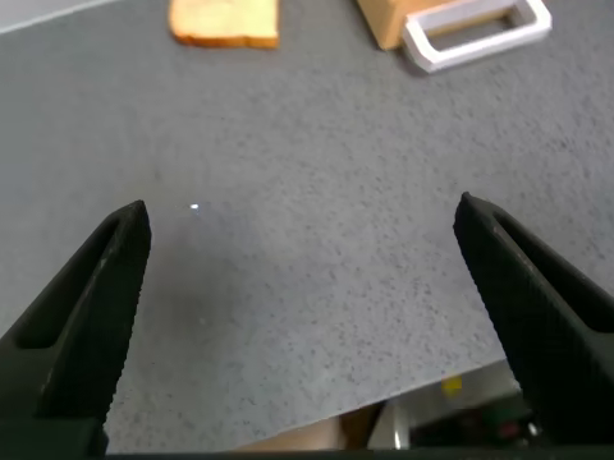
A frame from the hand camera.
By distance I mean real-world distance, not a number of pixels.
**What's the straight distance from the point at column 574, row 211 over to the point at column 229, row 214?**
349 mm.

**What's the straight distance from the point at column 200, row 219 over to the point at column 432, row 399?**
284 mm.

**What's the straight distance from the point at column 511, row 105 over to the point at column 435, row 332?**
266 mm.

